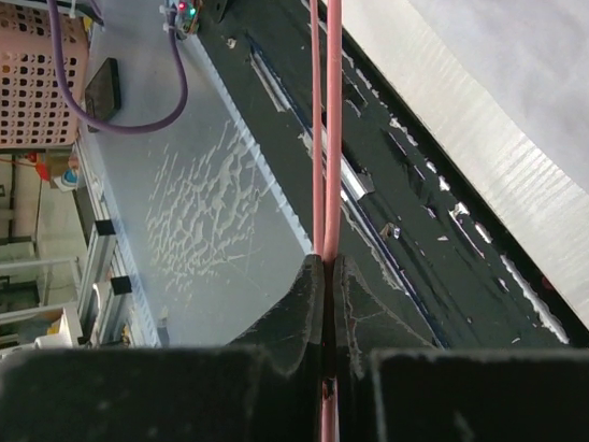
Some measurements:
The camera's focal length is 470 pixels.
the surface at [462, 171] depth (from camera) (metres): 0.232
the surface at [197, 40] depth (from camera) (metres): 0.465
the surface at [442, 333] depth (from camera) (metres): 0.248
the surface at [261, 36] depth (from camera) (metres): 0.370
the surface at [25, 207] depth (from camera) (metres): 5.272
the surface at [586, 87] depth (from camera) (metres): 0.175
